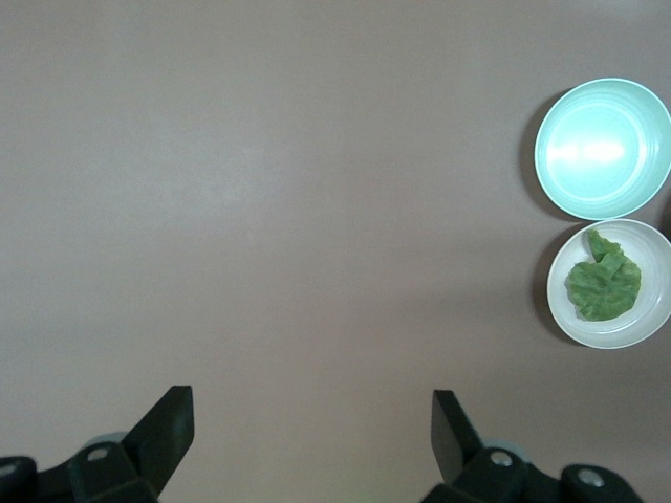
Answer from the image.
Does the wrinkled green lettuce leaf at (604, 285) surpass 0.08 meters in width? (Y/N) Y.
